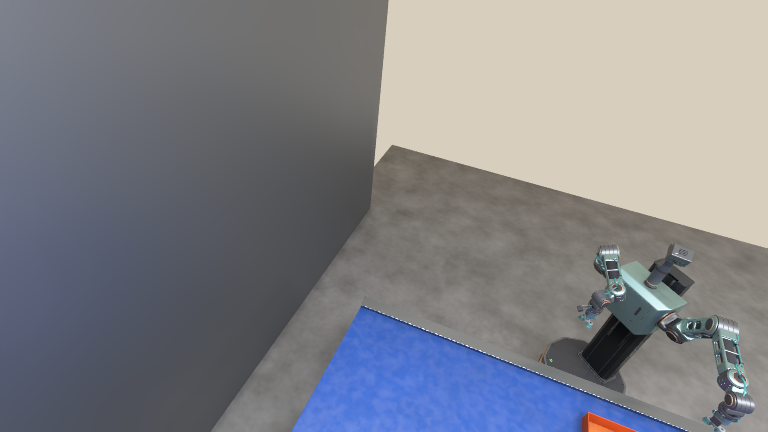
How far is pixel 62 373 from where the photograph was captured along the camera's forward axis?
1349 mm

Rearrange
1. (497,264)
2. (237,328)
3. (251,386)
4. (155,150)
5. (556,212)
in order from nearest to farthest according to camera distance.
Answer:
1. (155,150)
2. (237,328)
3. (251,386)
4. (497,264)
5. (556,212)

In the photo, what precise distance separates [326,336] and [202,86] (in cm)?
214.4

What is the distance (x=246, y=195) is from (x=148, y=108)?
30.00 inches

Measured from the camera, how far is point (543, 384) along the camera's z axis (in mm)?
1968

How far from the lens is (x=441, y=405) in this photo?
1.84 metres

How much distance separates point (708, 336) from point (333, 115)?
245.8 cm

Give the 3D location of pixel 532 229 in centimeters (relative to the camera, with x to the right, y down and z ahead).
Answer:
(167.3, 15.2, 437.0)

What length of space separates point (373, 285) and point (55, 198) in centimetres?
262.8

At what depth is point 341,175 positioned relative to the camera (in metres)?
3.26

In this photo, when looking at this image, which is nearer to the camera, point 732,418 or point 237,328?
point 732,418

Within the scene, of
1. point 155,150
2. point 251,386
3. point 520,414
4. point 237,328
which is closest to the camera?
point 155,150

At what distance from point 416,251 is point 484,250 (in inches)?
28.45

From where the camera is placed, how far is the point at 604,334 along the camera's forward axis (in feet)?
8.61

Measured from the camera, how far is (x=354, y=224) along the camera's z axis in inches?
158.36

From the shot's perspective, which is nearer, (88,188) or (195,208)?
(88,188)

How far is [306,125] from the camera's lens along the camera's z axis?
2.44 m

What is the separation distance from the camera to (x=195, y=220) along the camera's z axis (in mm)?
1747

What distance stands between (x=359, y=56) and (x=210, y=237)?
1751 millimetres

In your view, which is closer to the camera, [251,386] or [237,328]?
[237,328]

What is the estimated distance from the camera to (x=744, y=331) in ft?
11.53

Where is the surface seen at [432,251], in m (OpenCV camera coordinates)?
(0.493, 0.361, 3.945)

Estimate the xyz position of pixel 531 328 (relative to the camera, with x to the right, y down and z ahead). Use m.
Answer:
(1.264, 0.964, 3.324)
